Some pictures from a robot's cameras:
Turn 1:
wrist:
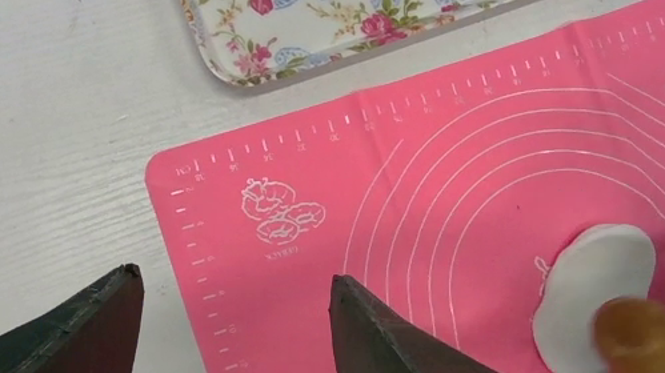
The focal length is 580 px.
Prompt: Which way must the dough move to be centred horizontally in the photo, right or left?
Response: Left

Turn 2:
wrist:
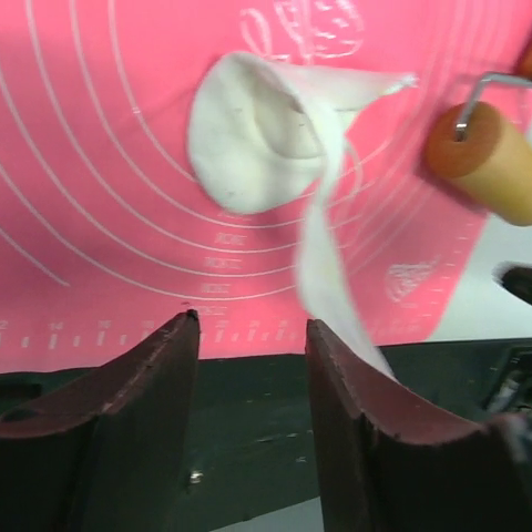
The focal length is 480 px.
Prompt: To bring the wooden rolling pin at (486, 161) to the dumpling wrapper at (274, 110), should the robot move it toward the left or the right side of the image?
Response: Left

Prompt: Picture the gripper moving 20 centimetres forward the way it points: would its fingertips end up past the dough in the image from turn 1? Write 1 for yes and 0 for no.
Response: 1

